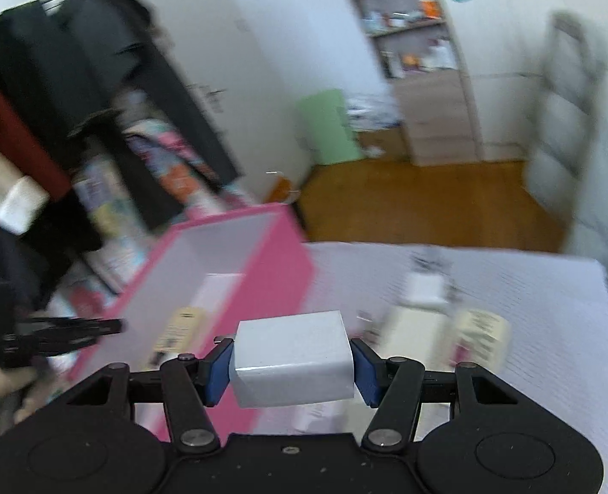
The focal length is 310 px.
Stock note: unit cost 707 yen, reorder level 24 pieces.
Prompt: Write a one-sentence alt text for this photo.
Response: A black gripper holds a white block over a cloth-covered table, with a pink-sided box, clothes and a room blurred behind it.

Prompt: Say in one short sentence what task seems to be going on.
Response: The gripper seems to be picking up or moving a white block, perhaps to put it in the open box.

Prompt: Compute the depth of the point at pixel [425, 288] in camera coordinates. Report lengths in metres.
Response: I'd estimate 0.30 metres.

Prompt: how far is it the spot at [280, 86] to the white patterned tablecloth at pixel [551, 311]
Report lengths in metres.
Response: approx 2.49 metres

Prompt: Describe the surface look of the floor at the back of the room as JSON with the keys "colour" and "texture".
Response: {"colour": "brown", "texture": "wood-like"}

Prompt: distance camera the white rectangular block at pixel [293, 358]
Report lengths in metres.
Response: I'd say 0.12 metres.

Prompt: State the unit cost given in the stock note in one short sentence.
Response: The unit cost is 707 yen.

